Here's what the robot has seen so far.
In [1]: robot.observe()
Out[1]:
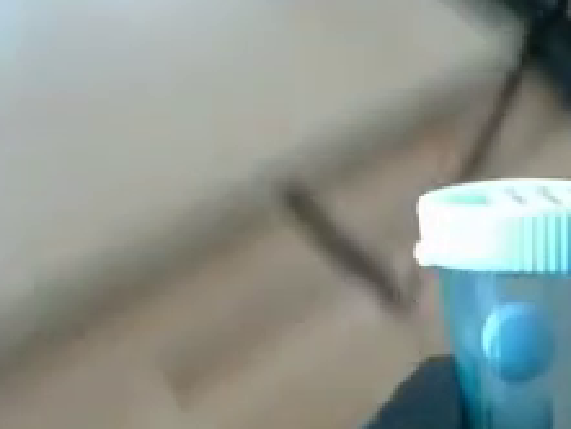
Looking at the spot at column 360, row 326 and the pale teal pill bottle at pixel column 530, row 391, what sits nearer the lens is the pale teal pill bottle at pixel column 530, row 391.
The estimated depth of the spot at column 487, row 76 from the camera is 26 cm.
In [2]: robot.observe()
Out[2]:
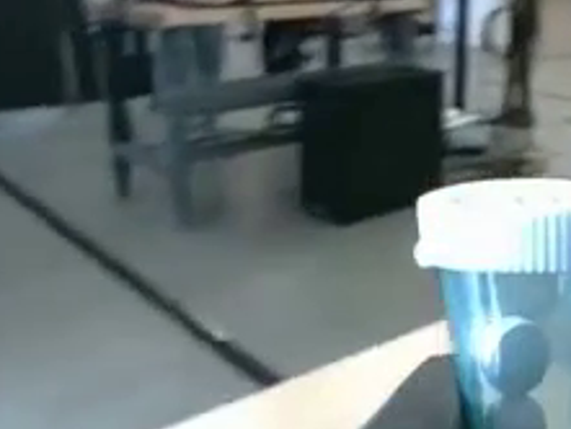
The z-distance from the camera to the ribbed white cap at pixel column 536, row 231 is 8 cm.
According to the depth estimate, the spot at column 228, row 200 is 346 cm from the camera.
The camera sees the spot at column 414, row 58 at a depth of 367 cm.
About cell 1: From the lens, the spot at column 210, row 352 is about 35 cm away.
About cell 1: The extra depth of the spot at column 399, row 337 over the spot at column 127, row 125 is 15 cm.
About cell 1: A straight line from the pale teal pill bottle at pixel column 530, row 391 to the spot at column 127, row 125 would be 15 cm long.
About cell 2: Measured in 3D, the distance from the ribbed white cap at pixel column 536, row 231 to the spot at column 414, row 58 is 370 cm.
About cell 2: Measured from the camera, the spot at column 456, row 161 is 369 cm away.
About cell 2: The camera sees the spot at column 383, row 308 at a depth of 246 cm.
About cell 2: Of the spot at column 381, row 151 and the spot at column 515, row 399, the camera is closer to the spot at column 515, row 399.
